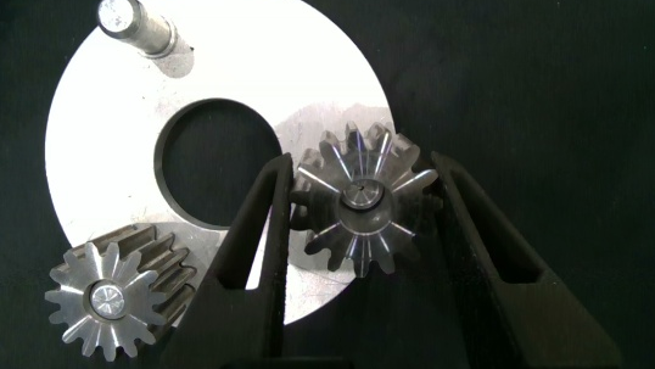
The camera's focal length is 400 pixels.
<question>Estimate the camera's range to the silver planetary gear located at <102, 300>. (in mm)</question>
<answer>From the viewpoint of this photo, the silver planetary gear located at <102, 300> is 131mm away.</answer>
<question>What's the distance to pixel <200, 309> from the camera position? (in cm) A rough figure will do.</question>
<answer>The range from the camera to pixel <200, 309> is 7cm.</answer>
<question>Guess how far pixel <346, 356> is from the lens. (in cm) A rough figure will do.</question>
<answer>The distance between the lens and pixel <346, 356> is 17cm.</answer>
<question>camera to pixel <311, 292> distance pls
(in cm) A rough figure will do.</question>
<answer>From the viewpoint of this photo, pixel <311, 292> is 16cm away.</answer>
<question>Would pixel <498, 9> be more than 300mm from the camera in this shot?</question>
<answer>No.</answer>
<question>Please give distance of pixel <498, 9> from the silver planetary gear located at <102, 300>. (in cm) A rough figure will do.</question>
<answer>From pixel <498, 9> to the silver planetary gear located at <102, 300> it is 18cm.</answer>
